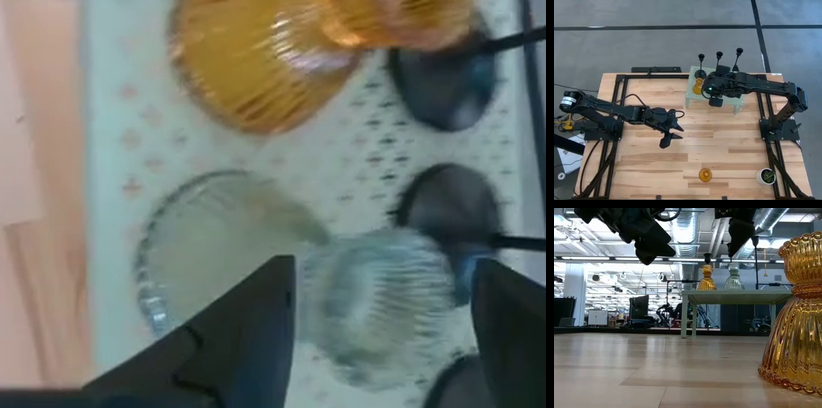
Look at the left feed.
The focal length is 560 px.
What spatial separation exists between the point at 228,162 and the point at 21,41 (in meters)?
0.161

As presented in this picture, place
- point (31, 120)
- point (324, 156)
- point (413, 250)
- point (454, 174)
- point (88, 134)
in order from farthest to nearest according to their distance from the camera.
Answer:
point (31, 120) → point (454, 174) → point (324, 156) → point (88, 134) → point (413, 250)

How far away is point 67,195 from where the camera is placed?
311 mm

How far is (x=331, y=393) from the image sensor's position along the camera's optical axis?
0.223m

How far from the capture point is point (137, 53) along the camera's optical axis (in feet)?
0.622

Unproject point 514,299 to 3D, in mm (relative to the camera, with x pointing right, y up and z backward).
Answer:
(36, -14, -81)

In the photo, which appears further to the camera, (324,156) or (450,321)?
(450,321)

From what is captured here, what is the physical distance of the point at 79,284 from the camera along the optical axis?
0.316m

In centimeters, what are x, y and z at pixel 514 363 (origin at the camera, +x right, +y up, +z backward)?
(3.6, -2.4, -8.1)

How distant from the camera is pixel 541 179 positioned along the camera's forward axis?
74.80 inches

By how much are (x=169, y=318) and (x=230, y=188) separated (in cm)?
4.9

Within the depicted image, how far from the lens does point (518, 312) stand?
7.9 cm

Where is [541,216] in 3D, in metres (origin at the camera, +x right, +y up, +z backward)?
(0.957, -0.043, -1.901)

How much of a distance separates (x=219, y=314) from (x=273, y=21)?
4.74 inches

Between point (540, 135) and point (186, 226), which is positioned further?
point (540, 135)

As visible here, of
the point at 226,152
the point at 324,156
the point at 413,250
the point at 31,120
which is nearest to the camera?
the point at 413,250

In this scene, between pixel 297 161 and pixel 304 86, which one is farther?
pixel 297 161

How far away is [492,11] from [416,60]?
0.222 feet

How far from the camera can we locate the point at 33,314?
30.6 centimetres

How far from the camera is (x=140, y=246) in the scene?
189mm

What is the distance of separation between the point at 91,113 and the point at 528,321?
0.147m

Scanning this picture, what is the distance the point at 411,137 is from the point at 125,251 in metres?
0.136

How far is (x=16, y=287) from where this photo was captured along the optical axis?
0.301 metres
